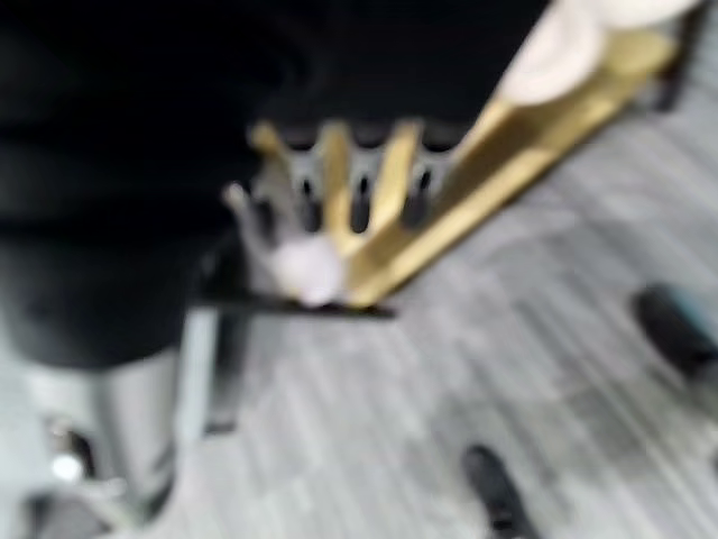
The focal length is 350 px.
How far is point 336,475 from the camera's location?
0.849 metres

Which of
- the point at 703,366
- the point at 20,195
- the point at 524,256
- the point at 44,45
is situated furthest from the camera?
the point at 524,256

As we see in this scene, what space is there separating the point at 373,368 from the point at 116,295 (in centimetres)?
73.5

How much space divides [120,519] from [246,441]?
98.0 centimetres

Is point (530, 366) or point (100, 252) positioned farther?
point (530, 366)

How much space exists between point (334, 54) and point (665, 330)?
0.641 meters

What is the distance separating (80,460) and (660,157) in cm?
75.1

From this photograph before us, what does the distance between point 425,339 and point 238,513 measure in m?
0.840

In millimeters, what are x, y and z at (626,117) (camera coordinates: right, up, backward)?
(450, 268, -560)

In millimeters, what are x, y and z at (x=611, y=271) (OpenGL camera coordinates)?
(414, 24, -546)

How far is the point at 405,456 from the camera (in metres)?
0.729

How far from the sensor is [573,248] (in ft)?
1.894

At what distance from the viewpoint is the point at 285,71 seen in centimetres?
7.8

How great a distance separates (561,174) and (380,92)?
65.4cm

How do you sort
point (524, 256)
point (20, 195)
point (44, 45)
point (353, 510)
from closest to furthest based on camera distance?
1. point (44, 45)
2. point (20, 195)
3. point (524, 256)
4. point (353, 510)

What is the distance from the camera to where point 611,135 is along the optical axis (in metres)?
0.570

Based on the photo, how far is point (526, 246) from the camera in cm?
61.9

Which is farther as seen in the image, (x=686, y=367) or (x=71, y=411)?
(x=686, y=367)

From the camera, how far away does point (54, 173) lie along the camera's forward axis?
0.278 ft

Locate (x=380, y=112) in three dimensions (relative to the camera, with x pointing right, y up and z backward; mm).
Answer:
(10, 43, -88)

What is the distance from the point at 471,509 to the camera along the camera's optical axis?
62.9 centimetres

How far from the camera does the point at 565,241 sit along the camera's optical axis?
0.587m

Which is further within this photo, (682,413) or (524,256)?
(524,256)
